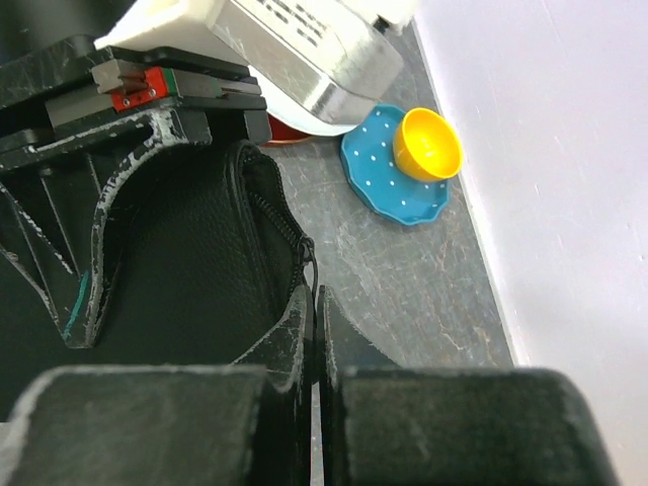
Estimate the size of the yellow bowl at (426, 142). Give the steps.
Actual size ≈ 11.1 cm
Edges: (418, 107), (433, 180)
Apparent size = √((433 - 418)² + (180 - 107)²) = 75 px
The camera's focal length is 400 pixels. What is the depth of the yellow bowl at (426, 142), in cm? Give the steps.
Distance from the camera = focal length × actual size / apparent size = 400 × 11.1 / 75 = 59.2 cm
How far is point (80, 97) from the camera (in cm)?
11.5
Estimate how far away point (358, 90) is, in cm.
10.1
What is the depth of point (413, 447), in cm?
3.1
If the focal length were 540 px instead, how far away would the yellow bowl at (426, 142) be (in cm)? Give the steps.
Distance from the camera = focal length × actual size / apparent size = 540 × 11.1 / 75 = 79.9 cm
